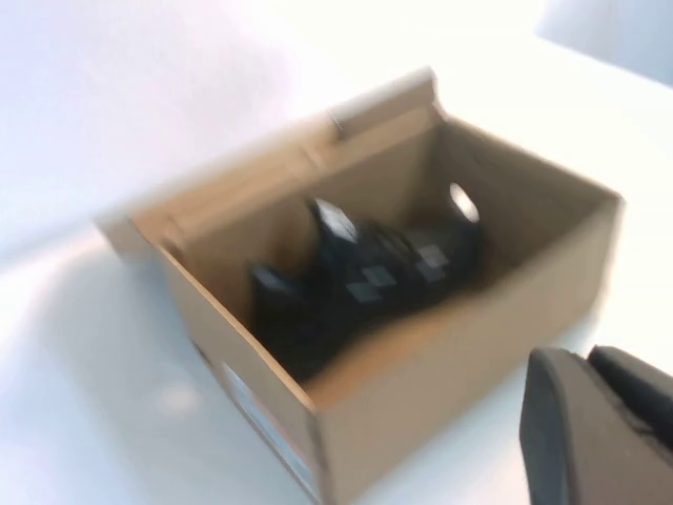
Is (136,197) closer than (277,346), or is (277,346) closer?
(277,346)

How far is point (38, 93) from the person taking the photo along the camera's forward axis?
629mm

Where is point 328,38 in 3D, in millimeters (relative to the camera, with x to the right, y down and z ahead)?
(-5, -288, 808)

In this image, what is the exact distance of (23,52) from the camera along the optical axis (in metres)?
0.601

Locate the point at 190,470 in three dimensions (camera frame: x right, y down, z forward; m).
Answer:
(-0.118, 0.170, 0.535)

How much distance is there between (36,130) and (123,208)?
5.26 inches

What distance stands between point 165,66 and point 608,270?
491mm

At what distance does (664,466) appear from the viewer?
74mm

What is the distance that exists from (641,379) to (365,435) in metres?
0.337

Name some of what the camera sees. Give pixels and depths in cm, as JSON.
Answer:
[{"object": "shoe", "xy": [358, 274], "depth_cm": 56.5}, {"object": "box", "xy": [421, 390], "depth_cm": 43.9}]

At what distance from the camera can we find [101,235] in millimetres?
752

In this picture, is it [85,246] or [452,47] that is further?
[452,47]

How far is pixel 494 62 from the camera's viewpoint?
100.4cm

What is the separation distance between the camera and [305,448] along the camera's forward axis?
0.422 m

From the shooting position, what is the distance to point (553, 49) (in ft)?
3.321

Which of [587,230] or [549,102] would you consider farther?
[549,102]

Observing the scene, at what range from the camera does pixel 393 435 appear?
1.463 ft

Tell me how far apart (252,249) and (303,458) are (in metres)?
0.206
